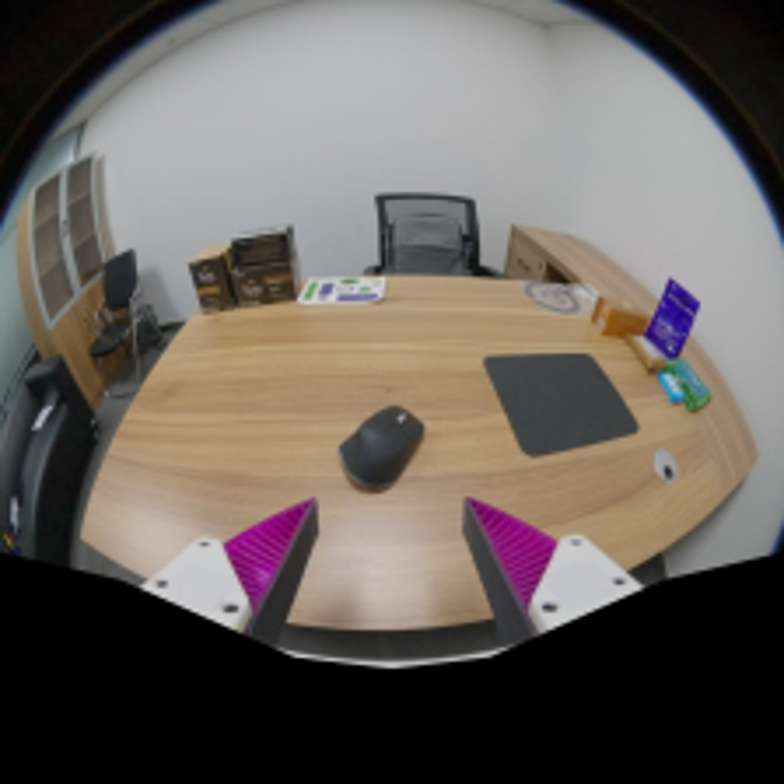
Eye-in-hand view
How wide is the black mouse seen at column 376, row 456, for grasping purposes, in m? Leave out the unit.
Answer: 0.068
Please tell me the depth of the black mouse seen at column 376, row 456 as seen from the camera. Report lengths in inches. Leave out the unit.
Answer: 13.0
